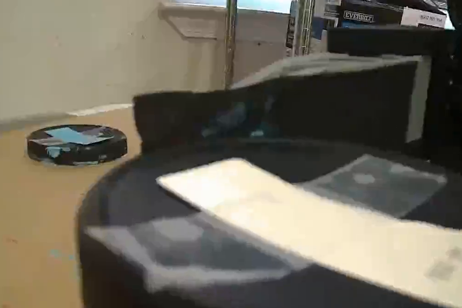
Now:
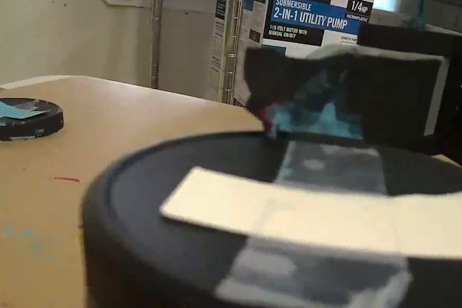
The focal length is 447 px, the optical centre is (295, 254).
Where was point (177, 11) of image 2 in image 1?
[249, 42]
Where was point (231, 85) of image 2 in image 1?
hidden
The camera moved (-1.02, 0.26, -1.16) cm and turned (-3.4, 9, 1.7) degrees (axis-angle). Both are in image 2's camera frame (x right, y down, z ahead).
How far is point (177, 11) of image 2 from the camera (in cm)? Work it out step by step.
Same point in image 1: (249, 42)
Lens distortion: too large to triangulate
Depth ≈ 97.9 cm
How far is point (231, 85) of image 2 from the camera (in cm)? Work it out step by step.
Same point in image 1: hidden, so can't triangulate
Depth ≈ 69.7 cm
